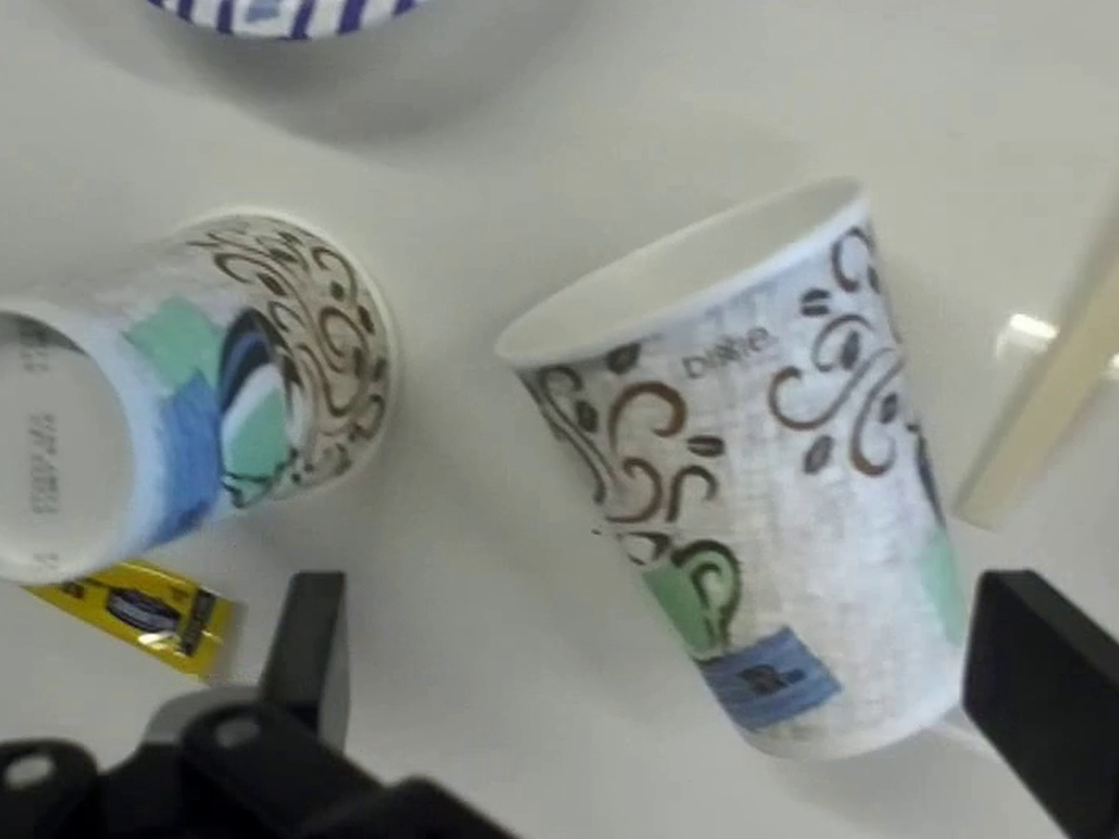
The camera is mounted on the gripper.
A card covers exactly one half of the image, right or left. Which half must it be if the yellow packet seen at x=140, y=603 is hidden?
left

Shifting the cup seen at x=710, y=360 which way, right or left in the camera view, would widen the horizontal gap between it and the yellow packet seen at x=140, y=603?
right

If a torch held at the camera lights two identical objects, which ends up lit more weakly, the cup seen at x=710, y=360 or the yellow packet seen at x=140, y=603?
the yellow packet

